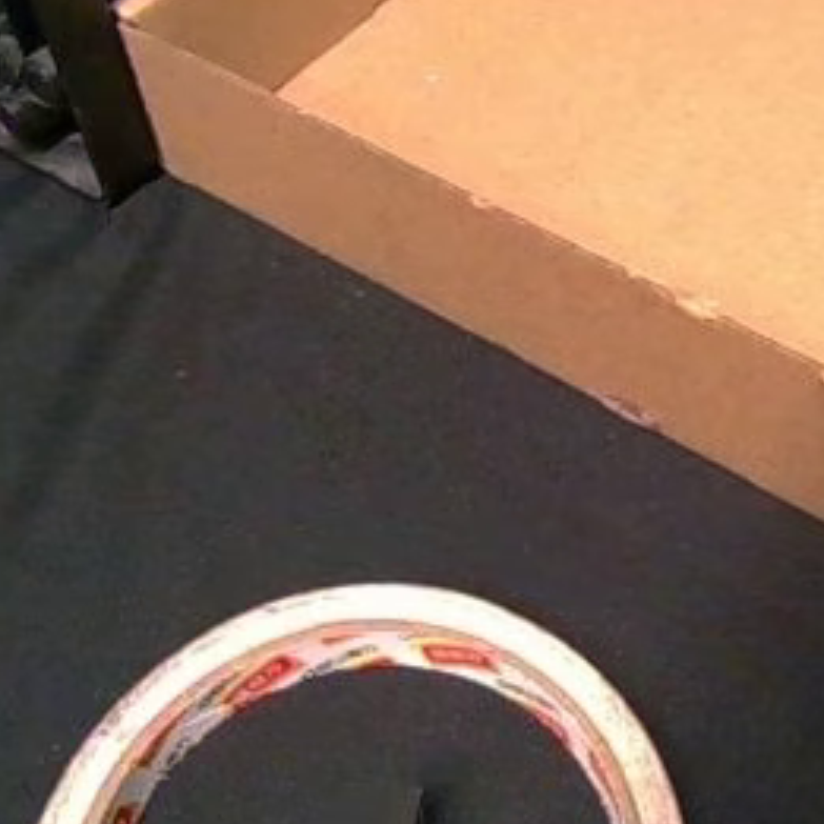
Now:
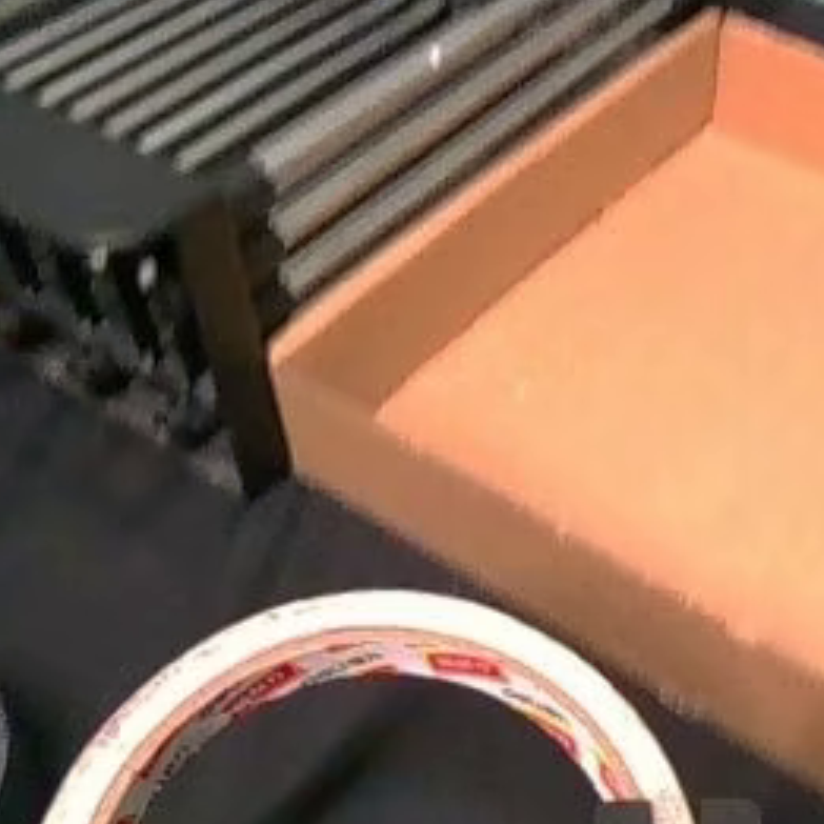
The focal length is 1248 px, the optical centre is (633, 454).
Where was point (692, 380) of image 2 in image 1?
[633, 65]
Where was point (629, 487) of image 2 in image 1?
[562, 181]
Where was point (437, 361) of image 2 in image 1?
[333, 48]
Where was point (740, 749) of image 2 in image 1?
[695, 460]
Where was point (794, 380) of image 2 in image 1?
[750, 65]
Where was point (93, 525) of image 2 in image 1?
out of view
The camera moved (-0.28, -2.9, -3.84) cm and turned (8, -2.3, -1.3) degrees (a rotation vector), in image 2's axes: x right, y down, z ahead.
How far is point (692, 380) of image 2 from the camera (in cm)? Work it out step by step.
In image 1: (633, 65)
Lens distortion: small
With the camera's turn undone = (633, 65) rotated by (-8, 2.3, 1.3) degrees = (689, 250)
Disparity in y = 250 - 380 = -130 px
Pixels from centre = 250 - 454 = -204 px
Depth = (focal length × move down - pixels from centre × move ahead) / disparity = (1248 × (-2.9) - (-204) × (-3.84)) / (-130) = (-3619.2 - 783.36) / (-130) = -4402.56 / (-130) = 33.9 cm
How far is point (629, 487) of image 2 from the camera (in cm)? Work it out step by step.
In image 1: (562, 181)
Lens distortion: small
With the camera's turn undone = (562, 181) rotated by (-8, 2.3, 1.3) degrees = (617, 359)
Disparity in y = 359 - 487 = -128 px
Pixels from centre = 359 - 454 = -95 px
Depth = (focal length × move down - pixels from centre × move ahead) / disparity = (1248 × (-2.9) - (-95) × (-3.84)) / (-128) = (-3619.2 - 364.8) / (-128) = -3984 / (-128) = 31.1 cm
